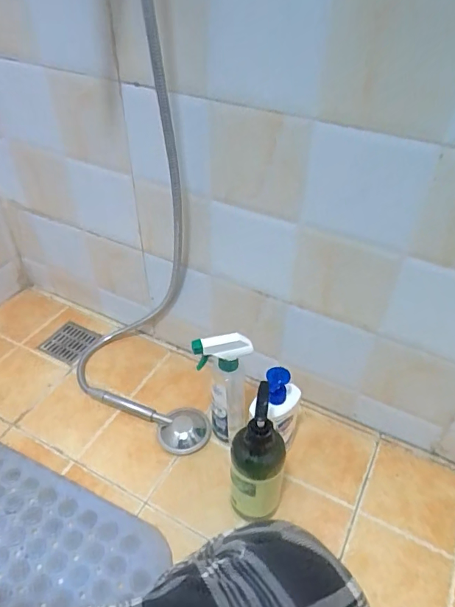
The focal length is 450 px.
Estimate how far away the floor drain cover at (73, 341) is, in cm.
99.0
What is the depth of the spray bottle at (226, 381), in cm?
73.0
